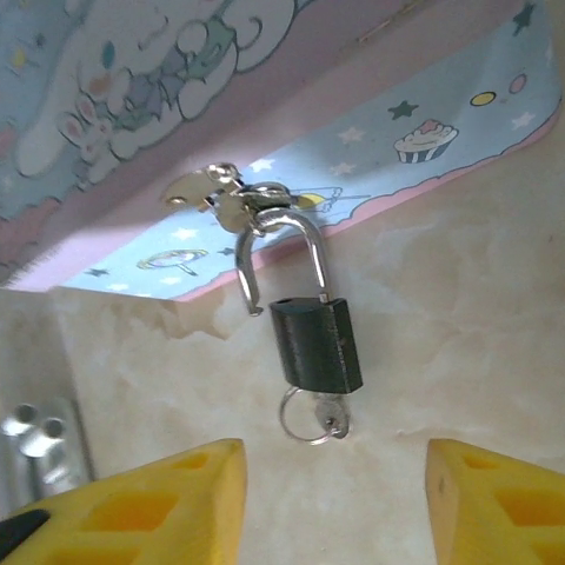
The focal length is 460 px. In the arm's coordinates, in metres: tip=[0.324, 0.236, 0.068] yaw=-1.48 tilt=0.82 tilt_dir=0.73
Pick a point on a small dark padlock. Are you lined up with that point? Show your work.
Small dark padlock: pixel (313, 328)
Going straight down, the gripper lands at: (434, 430)
Offset right in the picture ~ -0.027 m
Offset up in the picture ~ 0.031 m
Picture right, in the arm's axes = (cos(yaw), sin(yaw)) = (cos(-1.48), sin(-1.48)) = (0.091, -0.996)
Picture up, in the arm's axes = (-sin(yaw), cos(yaw)) = (0.996, 0.091)
Move = offset right * picture right + offset up * picture up = -0.027 * (0.091, -0.996) + 0.031 * (0.996, 0.091) = (0.028, 0.030) m
New position = tip + move = (0.324, 0.236) + (0.028, 0.030) = (0.352, 0.266) m
Length of the move = sqrt(0.028**2 + 0.030**2) = 0.041 m
Lined up (within 0.02 m)? 0.041 >= 0.02, so no
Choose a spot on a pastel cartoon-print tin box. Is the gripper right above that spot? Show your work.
Pastel cartoon-print tin box: pixel (354, 102)
Going straight down, the gripper lands at: (434, 430)
Offset right in the picture ~ 0.010 m, after correcting for the viewing angle (in raw pixels, the point is left of the landing spot)
Offset up in the picture ~ 0.072 m
Picture right, in the arm's axes = (cos(yaw), sin(yaw)) = (cos(-1.48), sin(-1.48)) = (0.091, -0.996)
Picture up, in the arm's axes = (-sin(yaw), cos(yaw)) = (0.996, 0.091)
Move = offset right * picture right + offset up * picture up = 0.010 * (0.091, -0.996) + 0.072 * (0.996, 0.091) = (0.073, -0.003) m
New position = tip + move = (0.324, 0.236) + (0.073, -0.003) = (0.397, 0.233) m
Length of the move = sqrt(0.073**2 + (-0.003)**2) = 0.073 m
Lined up (within 0.02 m)? 0.073 >= 0.02, so no
